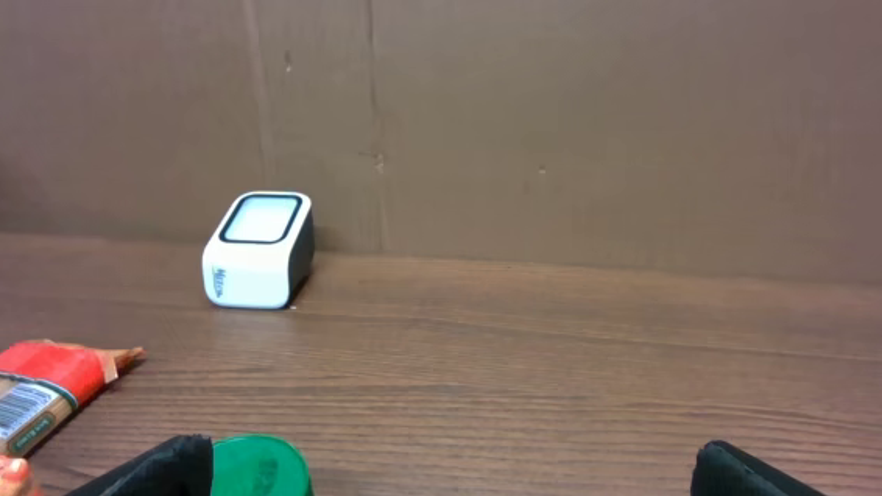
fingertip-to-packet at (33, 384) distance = 0.399 m
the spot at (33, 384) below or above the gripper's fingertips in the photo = above
